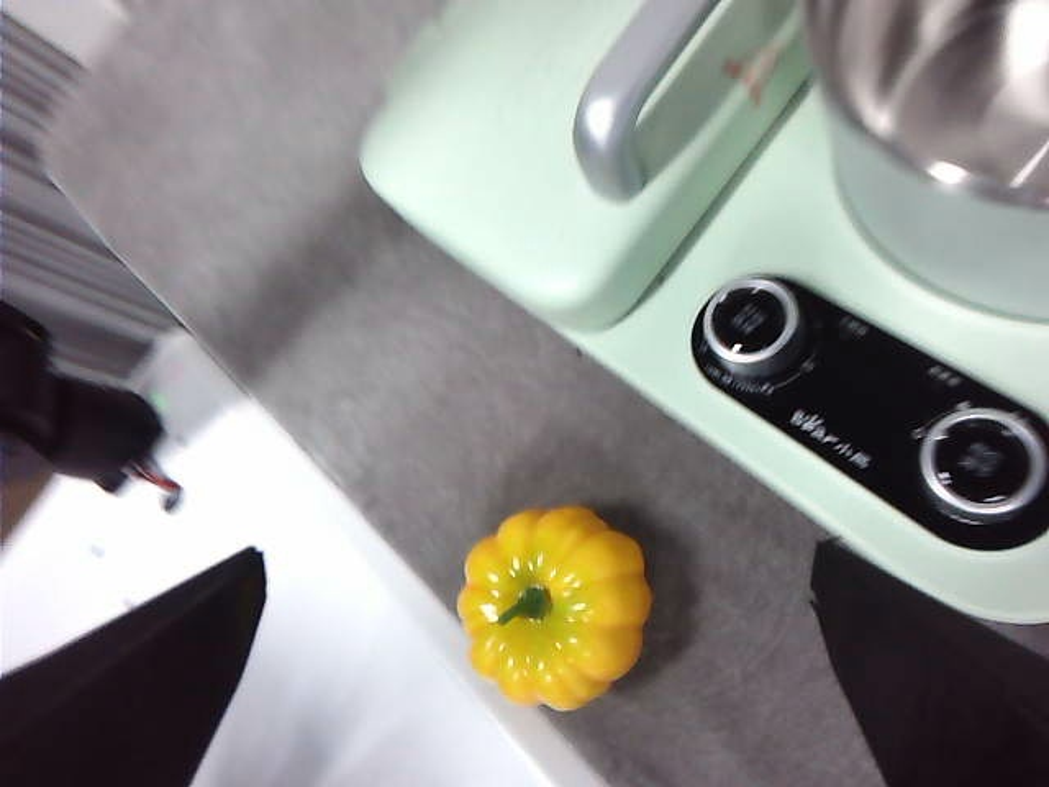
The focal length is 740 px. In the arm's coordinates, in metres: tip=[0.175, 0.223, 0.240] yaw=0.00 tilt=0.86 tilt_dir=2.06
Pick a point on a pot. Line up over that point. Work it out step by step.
Pot: pixel (935, 82)
Going straight down, the gripper lands at: (791, 635)
Gap right in the picture ~ 0.085 m
Gap up in the picture ~ 0.188 m
Picture right, in the arm's axes = (cos(yaw), sin(yaw)) = (cos(0.00), sin(0.00)) = (1.000, 0.000)
Picture up, in the arm's axes = (-sin(yaw), cos(yaw)) = (0.000, 1.000)
Move = gap right * picture right + gap up * picture up = 0.085 * (1.000, 0.000) + 0.188 * (0.000, 1.000) = (0.085, 0.188) m
Goal = tip + move = (0.175, 0.223) + (0.085, 0.188) = (0.260, 0.411) m
Length of the move = sqrt(0.085**2 + 0.188**2) = 0.206 m
Lined up already (within 0.02 m)? 0.206 >= 0.02, so no
